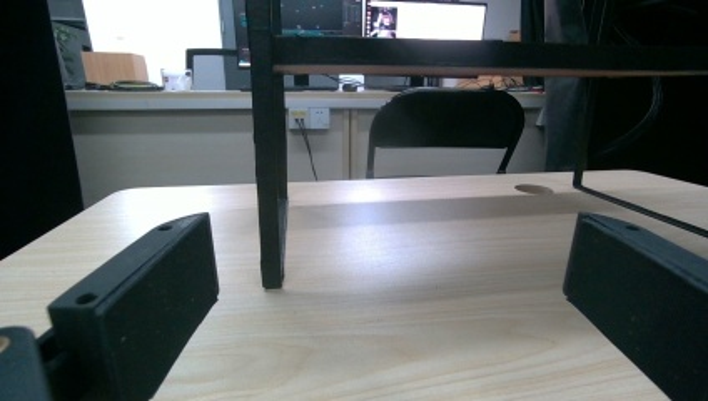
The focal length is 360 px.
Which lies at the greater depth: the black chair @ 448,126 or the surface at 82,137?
The surface at 82,137

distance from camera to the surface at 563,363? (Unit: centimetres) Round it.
19 centimetres

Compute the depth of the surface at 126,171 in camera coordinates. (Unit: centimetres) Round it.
129 centimetres

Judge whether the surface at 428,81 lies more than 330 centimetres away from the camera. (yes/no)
No

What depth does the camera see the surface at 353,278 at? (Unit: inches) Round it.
11 inches

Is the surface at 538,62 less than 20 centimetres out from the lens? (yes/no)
No

